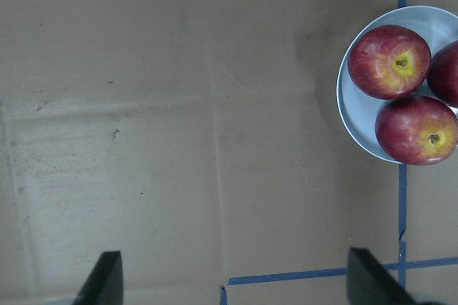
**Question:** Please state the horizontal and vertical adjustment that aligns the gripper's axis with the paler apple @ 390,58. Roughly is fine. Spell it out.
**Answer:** Right by seventeen centimetres and up by ten centimetres.

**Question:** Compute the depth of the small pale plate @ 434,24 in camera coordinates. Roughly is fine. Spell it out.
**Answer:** Forty-three centimetres.

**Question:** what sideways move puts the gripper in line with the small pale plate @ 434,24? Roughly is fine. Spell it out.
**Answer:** Right by twenty-five centimetres.

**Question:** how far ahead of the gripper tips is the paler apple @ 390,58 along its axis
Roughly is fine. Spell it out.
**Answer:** Twenty-two centimetres.

